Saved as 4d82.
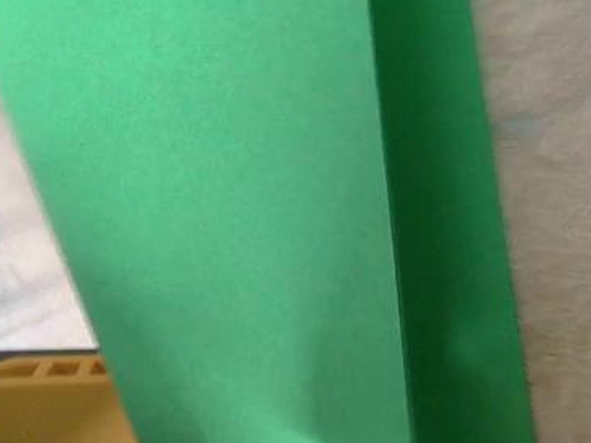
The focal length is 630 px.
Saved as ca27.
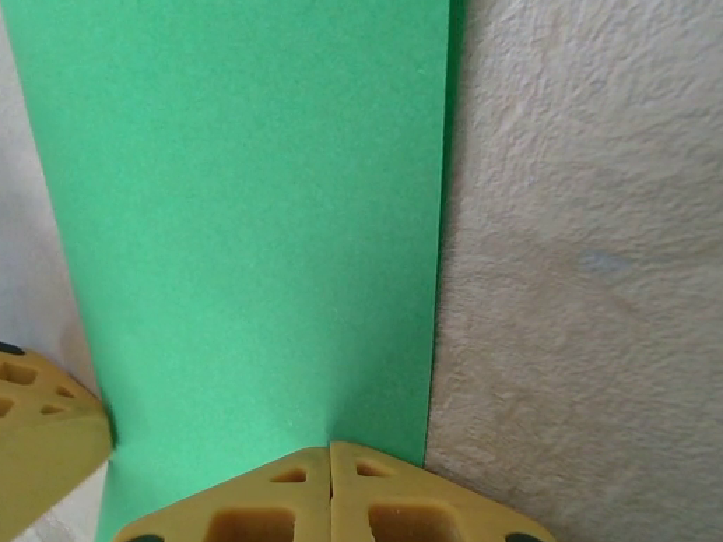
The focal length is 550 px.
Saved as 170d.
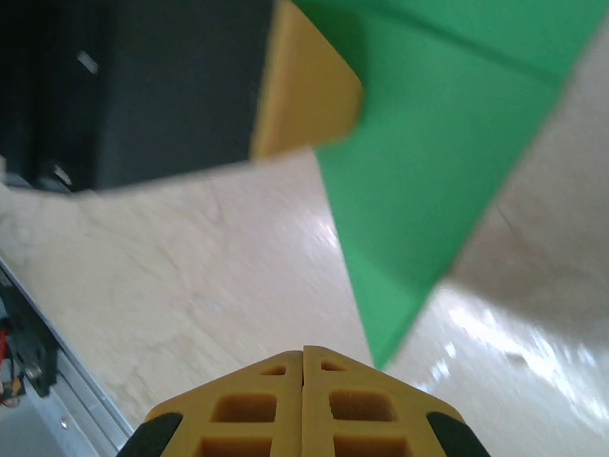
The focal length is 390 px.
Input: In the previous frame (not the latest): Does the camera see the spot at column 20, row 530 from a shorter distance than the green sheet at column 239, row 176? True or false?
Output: false
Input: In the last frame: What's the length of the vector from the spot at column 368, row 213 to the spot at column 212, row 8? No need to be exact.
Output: approx. 3 inches
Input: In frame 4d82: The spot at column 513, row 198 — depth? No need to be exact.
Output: approx. 3 inches
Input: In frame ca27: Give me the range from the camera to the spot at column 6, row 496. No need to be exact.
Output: approx. 5 inches
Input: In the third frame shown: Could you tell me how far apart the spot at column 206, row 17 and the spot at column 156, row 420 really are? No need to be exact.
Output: approx. 3 inches
